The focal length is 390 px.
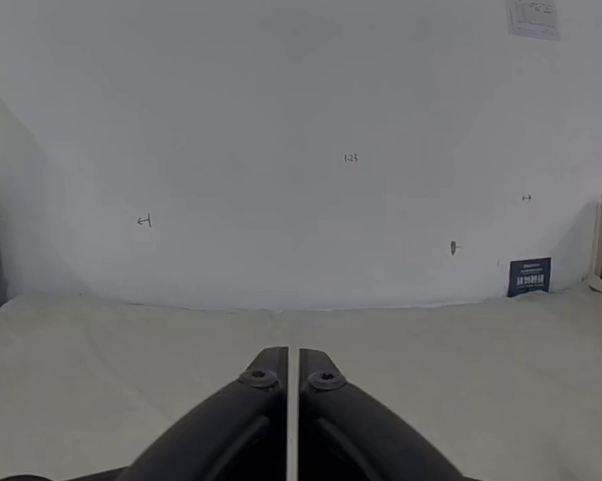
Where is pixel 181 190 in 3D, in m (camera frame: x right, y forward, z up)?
(-0.366, 1.141, 0.147)

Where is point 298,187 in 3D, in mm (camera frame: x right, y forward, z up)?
(-8, 1142, 156)

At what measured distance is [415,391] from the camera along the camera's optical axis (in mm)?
716

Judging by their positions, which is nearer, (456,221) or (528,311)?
(528,311)

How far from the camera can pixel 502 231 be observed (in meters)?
1.179

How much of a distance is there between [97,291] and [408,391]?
3.361 ft

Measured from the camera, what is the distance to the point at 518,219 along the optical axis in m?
1.172

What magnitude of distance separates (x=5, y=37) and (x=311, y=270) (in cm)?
140.1

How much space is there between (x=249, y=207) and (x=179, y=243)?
24.9cm

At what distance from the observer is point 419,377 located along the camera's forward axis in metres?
0.764

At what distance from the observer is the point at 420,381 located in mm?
745

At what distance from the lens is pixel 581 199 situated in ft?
3.812

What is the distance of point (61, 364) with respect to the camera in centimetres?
73.2

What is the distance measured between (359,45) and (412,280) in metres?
0.747

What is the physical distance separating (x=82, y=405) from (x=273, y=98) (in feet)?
3.058

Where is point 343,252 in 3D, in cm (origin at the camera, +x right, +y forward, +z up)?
(12.8, 118.1, -3.8)

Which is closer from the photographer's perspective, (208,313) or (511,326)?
(511,326)

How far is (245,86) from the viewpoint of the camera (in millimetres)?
1080

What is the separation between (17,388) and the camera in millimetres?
609

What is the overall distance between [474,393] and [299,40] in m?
1.032

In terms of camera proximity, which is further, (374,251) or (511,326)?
(374,251)
